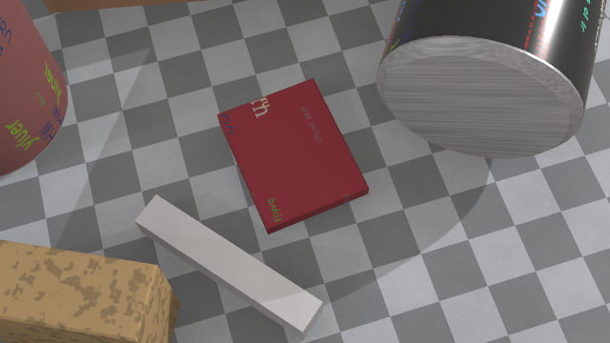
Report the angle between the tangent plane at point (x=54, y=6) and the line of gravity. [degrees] Approx. 0°.
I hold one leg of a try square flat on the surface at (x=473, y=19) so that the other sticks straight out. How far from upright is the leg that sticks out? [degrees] Approx. 13°.
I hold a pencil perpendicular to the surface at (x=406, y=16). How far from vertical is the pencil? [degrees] Approx. 59°.
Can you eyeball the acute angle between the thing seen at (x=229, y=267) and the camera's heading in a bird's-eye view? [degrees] Approx. 53°.
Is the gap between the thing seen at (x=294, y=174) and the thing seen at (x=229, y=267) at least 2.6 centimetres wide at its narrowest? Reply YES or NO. NO.
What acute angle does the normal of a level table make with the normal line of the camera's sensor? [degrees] Approx. 25°.
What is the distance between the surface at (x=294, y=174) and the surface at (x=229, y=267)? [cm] Approx. 4.5 centimetres.
